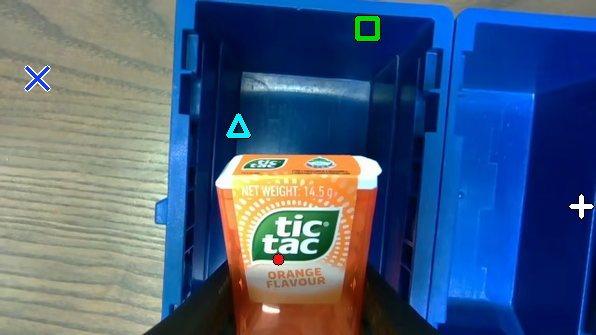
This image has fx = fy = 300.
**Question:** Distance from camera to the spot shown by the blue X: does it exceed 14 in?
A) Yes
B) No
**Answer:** B)

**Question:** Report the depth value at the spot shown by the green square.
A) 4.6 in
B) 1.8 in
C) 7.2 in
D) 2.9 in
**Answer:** A)

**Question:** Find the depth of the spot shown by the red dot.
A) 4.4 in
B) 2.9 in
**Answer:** B)

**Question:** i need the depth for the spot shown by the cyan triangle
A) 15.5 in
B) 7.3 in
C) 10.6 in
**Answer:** B)

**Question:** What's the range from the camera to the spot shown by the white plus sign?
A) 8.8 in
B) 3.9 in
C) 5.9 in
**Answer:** C)

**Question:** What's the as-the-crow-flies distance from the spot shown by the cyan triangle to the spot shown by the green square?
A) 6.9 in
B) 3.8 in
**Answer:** B)

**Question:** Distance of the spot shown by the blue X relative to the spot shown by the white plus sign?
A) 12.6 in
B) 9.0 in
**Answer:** A)

